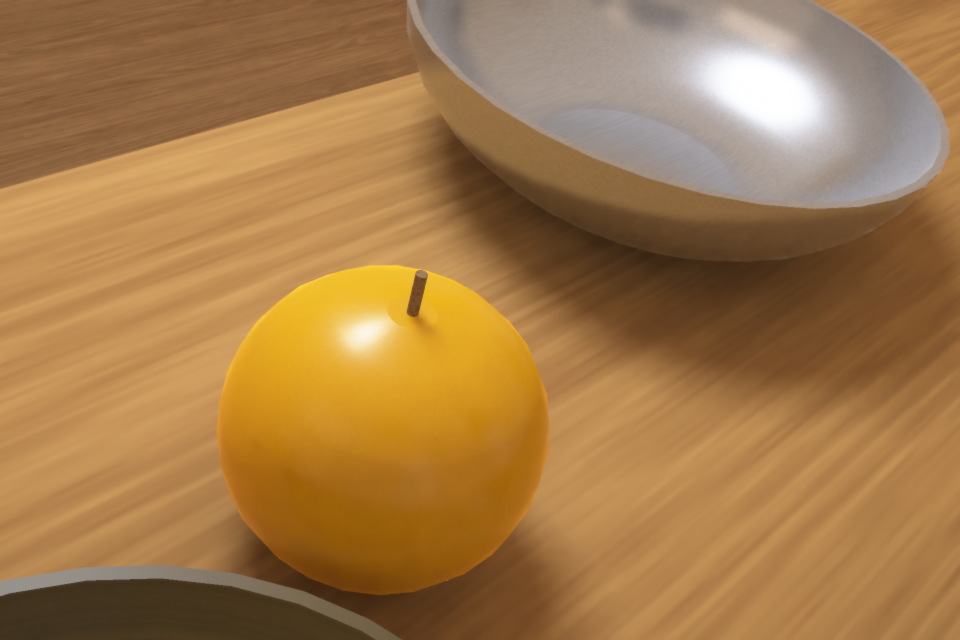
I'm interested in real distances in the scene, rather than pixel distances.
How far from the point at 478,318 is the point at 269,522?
0.059m

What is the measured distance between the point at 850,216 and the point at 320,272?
160mm

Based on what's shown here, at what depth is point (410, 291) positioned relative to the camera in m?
0.230

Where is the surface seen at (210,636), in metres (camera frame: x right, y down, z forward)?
(-0.050, 0.059, 0.207)

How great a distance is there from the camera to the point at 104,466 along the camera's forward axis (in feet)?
0.860

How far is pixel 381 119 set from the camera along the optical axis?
0.412 metres

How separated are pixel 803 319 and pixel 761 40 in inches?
5.81

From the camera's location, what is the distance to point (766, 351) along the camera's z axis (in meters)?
0.355

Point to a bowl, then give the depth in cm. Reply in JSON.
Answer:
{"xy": [685, 118], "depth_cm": 45.6}

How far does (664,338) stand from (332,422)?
6.40 inches

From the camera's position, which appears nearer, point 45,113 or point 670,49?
point 670,49

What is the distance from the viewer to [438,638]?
0.809 feet

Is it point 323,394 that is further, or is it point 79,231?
point 79,231

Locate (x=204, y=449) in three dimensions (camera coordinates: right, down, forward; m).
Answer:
(-0.068, 0.032, 0.273)

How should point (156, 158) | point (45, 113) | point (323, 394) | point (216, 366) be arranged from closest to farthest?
point (323, 394)
point (216, 366)
point (156, 158)
point (45, 113)

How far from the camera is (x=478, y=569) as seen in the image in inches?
10.37

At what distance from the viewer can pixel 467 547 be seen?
0.224 metres

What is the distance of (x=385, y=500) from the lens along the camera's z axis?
0.211 metres
